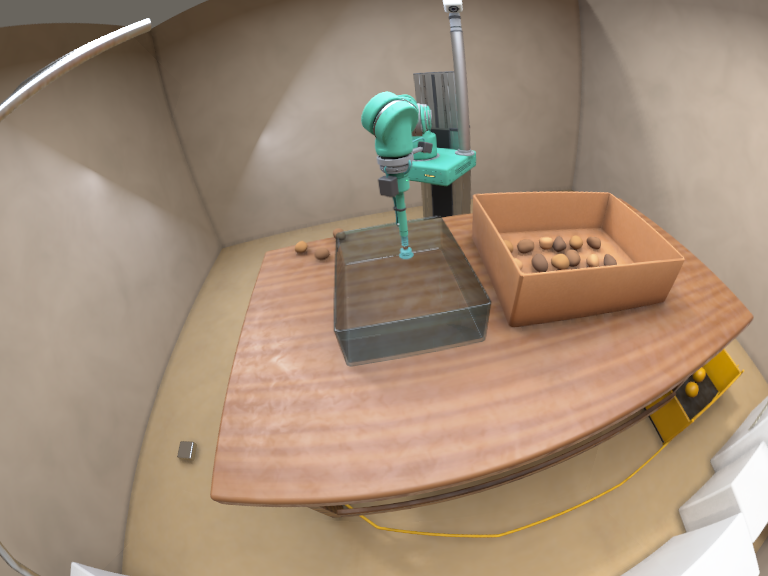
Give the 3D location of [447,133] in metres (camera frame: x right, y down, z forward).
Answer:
(0.301, -0.732, 1.264)

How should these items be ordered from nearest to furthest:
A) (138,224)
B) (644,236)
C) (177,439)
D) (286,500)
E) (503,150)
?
(286,500), (644,236), (177,439), (138,224), (503,150)

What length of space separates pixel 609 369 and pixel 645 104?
2495 millimetres

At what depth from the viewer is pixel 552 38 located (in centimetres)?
176.7

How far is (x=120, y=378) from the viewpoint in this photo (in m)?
1.148

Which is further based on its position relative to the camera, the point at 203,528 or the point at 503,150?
the point at 503,150

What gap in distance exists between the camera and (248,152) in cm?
222.4

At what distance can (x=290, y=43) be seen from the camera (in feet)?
5.588

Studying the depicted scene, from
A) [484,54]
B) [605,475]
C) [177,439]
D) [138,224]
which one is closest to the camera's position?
[605,475]

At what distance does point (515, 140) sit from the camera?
244.6 centimetres

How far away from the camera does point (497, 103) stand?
220.6 cm

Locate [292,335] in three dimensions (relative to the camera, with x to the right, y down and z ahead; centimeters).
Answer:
(-23.6, 12.2, 73.8)

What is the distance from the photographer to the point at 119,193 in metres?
1.298

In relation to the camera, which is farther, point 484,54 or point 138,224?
point 484,54

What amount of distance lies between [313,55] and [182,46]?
1168 mm

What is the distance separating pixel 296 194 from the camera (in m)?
2.552

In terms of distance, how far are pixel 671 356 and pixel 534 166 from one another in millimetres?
2709

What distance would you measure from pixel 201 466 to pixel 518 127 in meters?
3.479

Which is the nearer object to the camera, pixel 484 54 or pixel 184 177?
pixel 484 54

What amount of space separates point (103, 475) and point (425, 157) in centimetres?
218.4

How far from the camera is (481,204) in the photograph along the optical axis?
89.1 cm

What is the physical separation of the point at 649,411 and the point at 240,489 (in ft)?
4.421

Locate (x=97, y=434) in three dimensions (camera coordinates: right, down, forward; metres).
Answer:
(-1.418, 0.725, 0.856)
